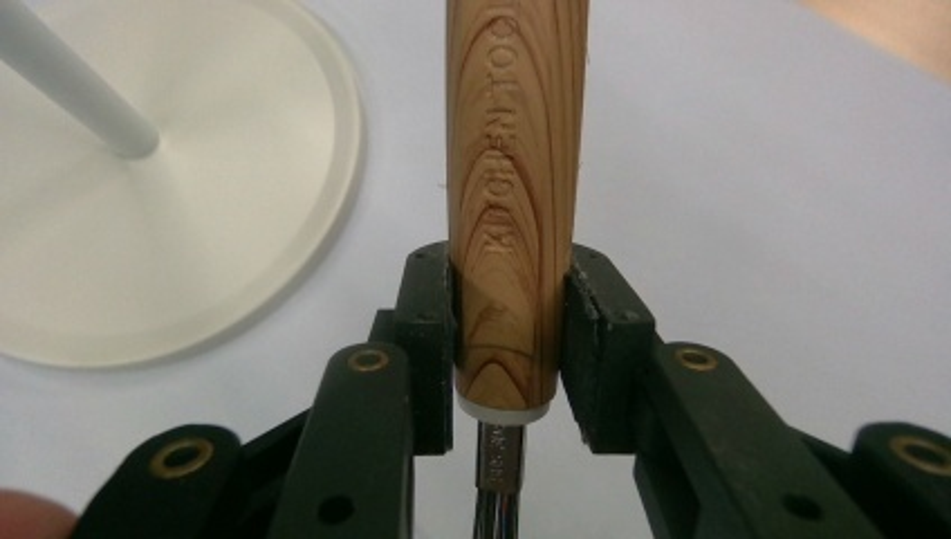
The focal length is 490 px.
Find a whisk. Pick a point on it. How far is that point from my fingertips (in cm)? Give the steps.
Where the fingertips would meet: pixel (513, 297), depth ≈ 11.2 cm
Whisk: pixel (516, 203), depth ≈ 8.5 cm
Forward = object depth - fingertip depth = 8.5 - 11.2 = -2.7 cm
Right of the fingertips ≈ -0.1 cm
Down from the fingertips ≈ -1.8 cm
Straight-line distance = √(forward² + right² + down²) = √((-2.7)² + (-0.1)² + (-1.8)²) = 3.2 cm
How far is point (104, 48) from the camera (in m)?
0.244
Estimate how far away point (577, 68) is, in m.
0.083
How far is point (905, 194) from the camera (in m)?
0.230
